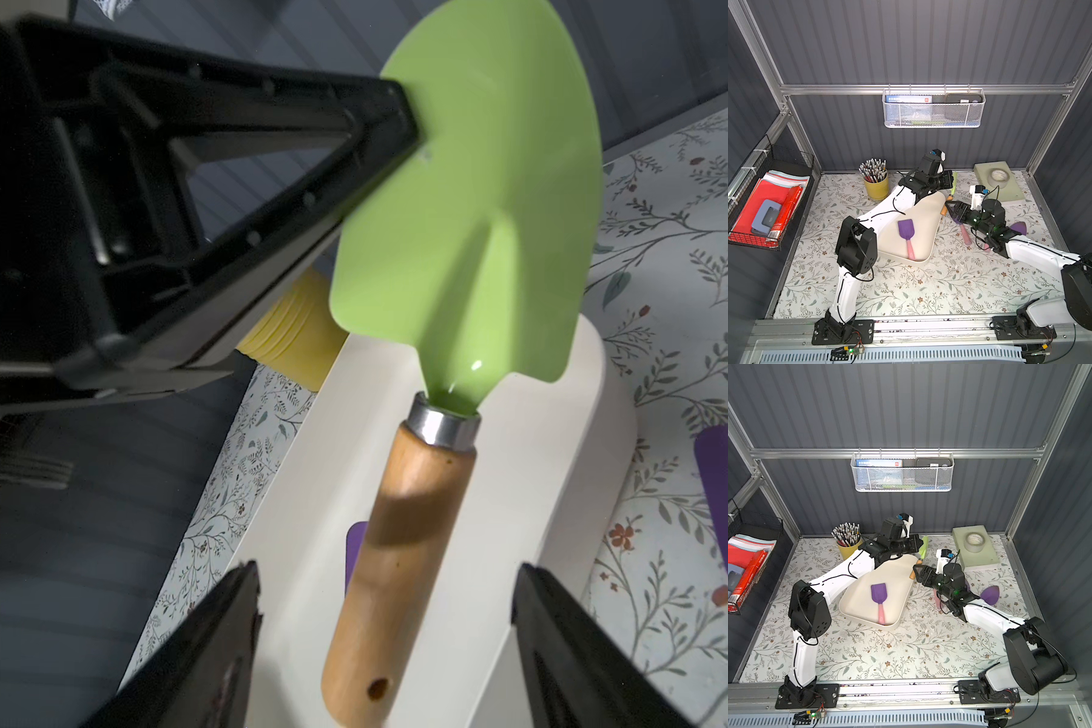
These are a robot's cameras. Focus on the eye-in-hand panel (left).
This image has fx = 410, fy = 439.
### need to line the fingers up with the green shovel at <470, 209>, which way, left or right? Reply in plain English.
To reach the green shovel at <470, 209>, the hand has to go right.

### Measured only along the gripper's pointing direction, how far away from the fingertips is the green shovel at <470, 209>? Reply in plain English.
The along-axis distance from the fingertips to the green shovel at <470, 209> works out to 0.038m.

